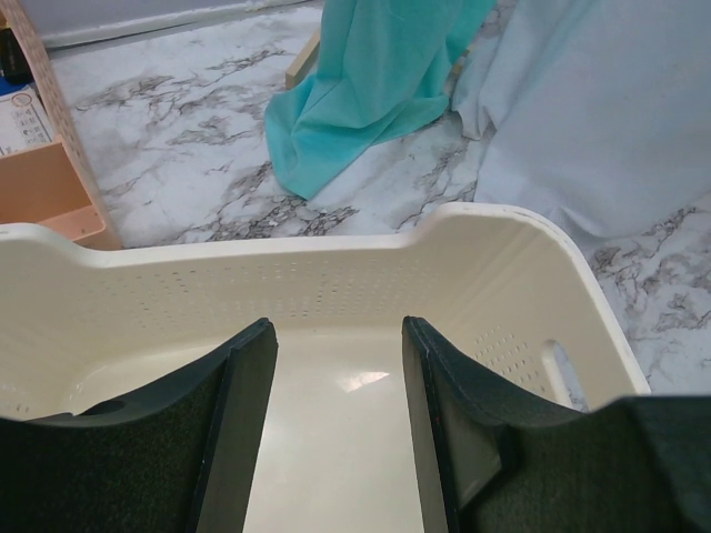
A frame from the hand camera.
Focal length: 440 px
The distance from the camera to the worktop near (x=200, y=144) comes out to 0.477 m.
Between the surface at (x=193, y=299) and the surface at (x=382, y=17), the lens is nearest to the surface at (x=193, y=299).
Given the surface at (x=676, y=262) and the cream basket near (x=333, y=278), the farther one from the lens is the surface at (x=676, y=262).
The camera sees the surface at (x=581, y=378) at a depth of 0.252 m.
